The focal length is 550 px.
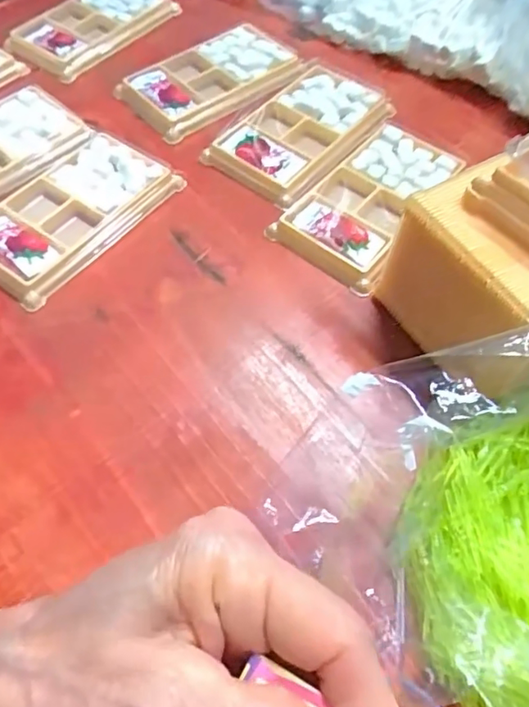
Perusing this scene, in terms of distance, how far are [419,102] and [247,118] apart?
0.162 meters

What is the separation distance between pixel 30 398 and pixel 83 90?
0.960ft

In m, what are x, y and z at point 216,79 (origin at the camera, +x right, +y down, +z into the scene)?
(-0.039, -0.223, 0.449)

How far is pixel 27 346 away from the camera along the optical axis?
0.319 m

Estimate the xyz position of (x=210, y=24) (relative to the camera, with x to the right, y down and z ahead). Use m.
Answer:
(-0.052, -0.322, 0.539)

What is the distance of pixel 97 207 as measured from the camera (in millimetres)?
357

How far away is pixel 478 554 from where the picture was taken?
236mm

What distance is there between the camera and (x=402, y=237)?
0.930 ft

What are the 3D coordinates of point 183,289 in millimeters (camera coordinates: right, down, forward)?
(-50, -39, 342)

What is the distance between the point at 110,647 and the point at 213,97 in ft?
1.344

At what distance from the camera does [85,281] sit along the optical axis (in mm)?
350

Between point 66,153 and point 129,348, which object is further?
point 66,153

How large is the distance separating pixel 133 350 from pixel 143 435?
5.6cm

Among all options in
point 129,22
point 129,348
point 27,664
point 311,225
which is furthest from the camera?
point 129,22

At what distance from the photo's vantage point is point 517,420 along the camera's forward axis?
269 mm

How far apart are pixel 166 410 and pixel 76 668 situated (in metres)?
0.178

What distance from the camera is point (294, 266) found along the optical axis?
352mm

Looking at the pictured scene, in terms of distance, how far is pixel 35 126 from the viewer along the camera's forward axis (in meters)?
0.402

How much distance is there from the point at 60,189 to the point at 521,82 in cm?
34.8

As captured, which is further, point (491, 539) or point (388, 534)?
point (388, 534)

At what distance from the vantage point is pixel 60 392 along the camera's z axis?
30.1 centimetres

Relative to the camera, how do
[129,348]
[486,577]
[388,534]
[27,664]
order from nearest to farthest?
[27,664] < [486,577] < [388,534] < [129,348]

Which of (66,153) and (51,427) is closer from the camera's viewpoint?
(51,427)
